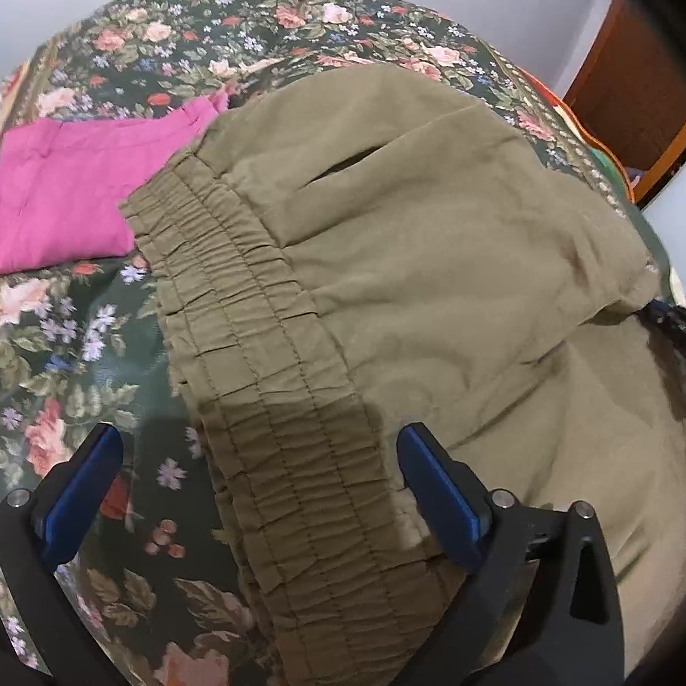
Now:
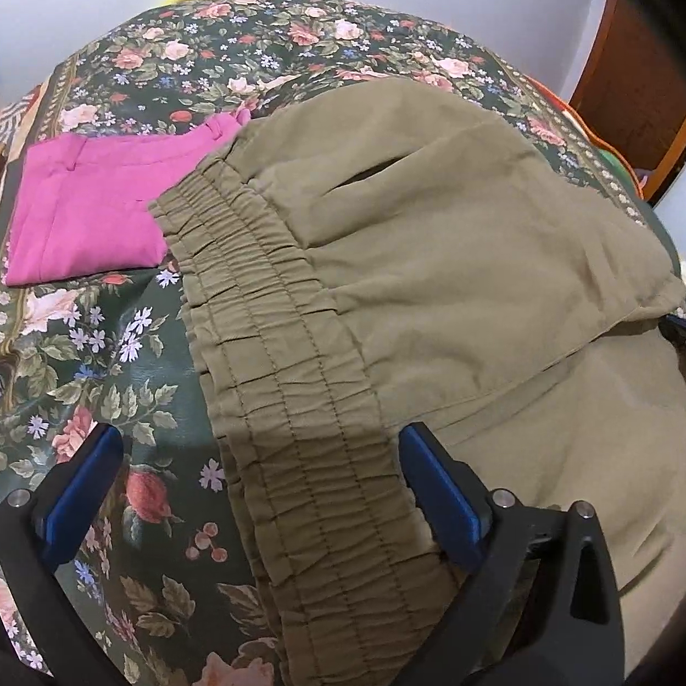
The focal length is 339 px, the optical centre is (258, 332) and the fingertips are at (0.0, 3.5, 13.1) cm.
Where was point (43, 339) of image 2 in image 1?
[15, 330]
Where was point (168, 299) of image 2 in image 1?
[132, 298]
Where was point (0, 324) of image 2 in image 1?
out of view
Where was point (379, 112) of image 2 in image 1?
[356, 100]
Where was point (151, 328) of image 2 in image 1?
[114, 327]
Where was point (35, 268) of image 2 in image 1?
[8, 258]
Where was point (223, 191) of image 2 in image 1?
[194, 187]
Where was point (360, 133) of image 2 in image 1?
[336, 121]
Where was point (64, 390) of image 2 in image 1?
[35, 381]
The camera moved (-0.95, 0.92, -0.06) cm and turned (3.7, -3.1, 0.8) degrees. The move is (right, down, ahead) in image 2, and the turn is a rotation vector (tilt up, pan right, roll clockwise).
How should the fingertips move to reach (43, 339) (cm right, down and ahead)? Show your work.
Same point in image 1: (15, 330)
Lens distortion: large, but it mostly cancels out here
Corrected for the turn = (15, 330) rotated by (-3.7, 3.1, -0.8) degrees = (41, 355)
Parallax in y = 355 - 339 = 16 px
Pixels from centre = 355 - 332 = 23 px
Depth = (focal length * move down - pixels from centre * move ahead) / parallax = (339 * 0.92 - 23 * (-0.06)) / 16 = (311.88 - (-1.38)) / 16 = 313.26 / 16 = 19.6 cm
Right of the camera: about -14.6 cm
Down from the camera: about 0.4 cm
Offset = (right, down, depth) - fingertips = (-14.6, 0.4, 19.6) - (0.0, 3.5, 13.1) = (-14.6, -3.1, 6.5) cm
Between the fingers? no
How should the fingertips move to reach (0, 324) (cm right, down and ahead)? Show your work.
Same point in image 1: out of view, so can't triangulate
Depth: about 21.2 cm
Right of the camera: about -20.6 cm
Down from the camera: about -0.6 cm
Offset = (right, down, depth) - fingertips = (-20.6, -0.6, 21.2) - (0.0, 3.5, 13.1) = (-20.6, -4.1, 8.1) cm
Between the fingers? no
